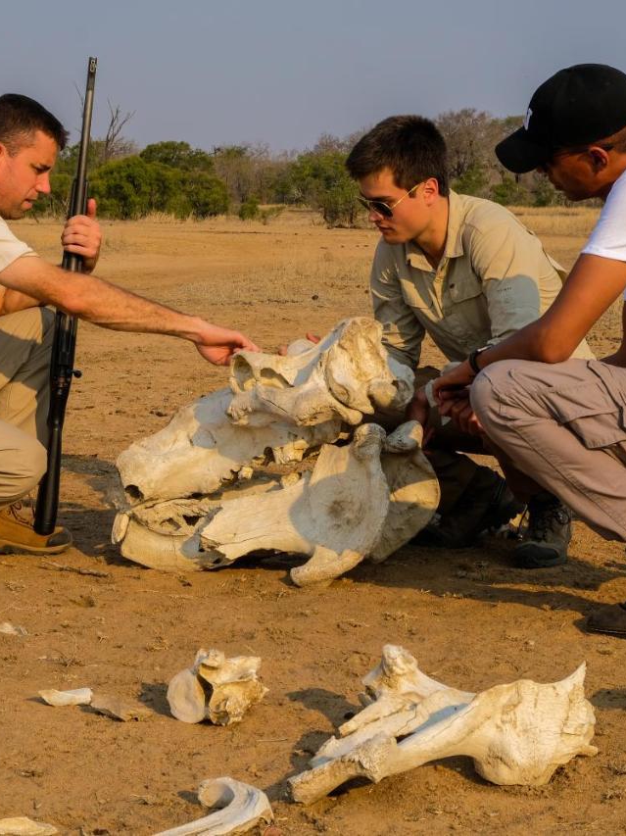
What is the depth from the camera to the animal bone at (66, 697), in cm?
354.3
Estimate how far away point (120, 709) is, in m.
3.477
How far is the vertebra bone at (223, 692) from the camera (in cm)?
340.6
